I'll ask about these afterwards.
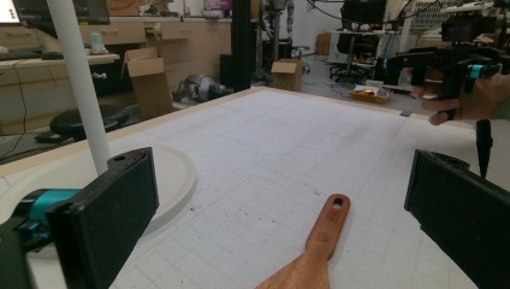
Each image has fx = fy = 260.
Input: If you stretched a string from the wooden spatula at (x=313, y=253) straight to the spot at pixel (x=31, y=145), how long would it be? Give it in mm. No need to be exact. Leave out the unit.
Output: 2341
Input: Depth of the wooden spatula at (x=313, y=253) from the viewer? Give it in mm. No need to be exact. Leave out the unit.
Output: 222
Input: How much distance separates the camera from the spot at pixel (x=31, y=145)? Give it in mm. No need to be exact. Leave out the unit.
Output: 1868
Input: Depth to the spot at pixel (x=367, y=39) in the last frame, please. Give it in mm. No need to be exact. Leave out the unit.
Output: 3973
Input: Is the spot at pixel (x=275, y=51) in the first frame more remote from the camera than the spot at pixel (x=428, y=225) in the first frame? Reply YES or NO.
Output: YES
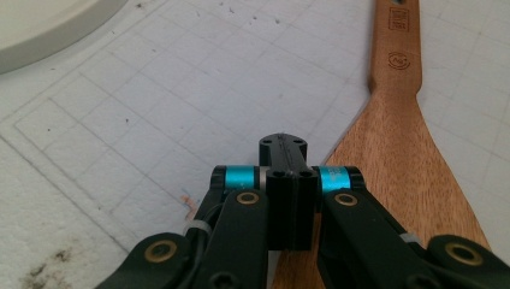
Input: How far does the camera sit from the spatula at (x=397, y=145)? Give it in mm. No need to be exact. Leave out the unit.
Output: 105
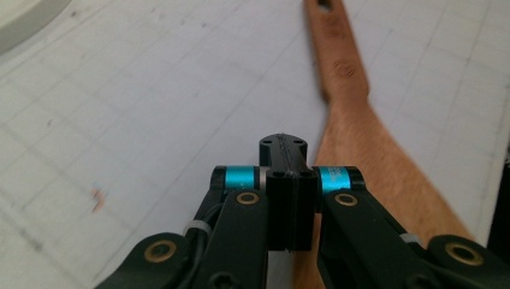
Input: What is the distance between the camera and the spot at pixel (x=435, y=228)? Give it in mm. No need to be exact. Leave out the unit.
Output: 92
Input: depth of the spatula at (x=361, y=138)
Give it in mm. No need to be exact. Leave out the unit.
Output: 109
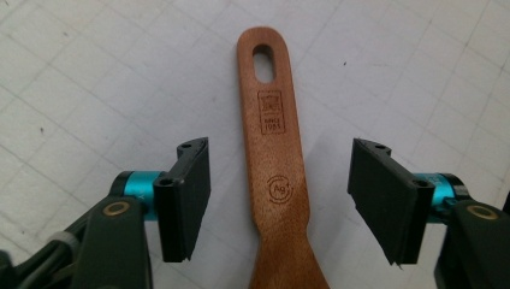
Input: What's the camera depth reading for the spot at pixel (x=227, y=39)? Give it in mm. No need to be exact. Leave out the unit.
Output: 131
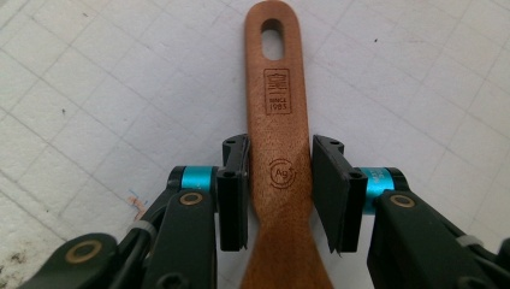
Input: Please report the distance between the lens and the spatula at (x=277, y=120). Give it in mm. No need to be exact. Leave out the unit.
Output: 94
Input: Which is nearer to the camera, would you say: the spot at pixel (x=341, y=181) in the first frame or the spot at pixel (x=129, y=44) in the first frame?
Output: spot at pixel (x=341, y=181) in the first frame
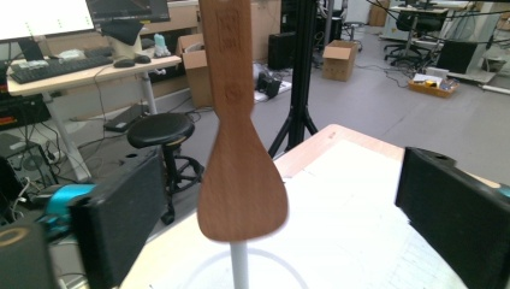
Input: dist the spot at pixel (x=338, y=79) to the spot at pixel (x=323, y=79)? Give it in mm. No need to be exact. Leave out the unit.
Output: 167
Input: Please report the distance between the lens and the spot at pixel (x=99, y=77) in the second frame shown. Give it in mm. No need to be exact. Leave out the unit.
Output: 138
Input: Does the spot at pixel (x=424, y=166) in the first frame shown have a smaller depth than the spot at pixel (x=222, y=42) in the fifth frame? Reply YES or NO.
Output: YES
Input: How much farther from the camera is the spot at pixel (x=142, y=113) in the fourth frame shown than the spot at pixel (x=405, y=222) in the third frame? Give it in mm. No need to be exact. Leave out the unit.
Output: 25
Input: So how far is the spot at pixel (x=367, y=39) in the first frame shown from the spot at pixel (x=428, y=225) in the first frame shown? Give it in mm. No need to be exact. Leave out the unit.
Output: 4540
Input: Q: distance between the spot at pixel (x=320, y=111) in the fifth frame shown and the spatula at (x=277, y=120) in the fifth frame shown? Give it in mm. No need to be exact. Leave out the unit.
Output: 32
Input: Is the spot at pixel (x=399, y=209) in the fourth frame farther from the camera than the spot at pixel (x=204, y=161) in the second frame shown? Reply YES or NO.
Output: NO
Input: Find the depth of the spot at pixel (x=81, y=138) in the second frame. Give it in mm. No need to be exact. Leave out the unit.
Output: 120
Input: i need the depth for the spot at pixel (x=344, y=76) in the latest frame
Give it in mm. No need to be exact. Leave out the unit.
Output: 3039
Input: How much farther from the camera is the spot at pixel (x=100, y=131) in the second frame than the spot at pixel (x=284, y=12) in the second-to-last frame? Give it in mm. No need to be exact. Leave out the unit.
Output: 21
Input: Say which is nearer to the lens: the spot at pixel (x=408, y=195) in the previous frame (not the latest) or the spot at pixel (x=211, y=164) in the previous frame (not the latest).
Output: spot at pixel (x=408, y=195) in the previous frame (not the latest)
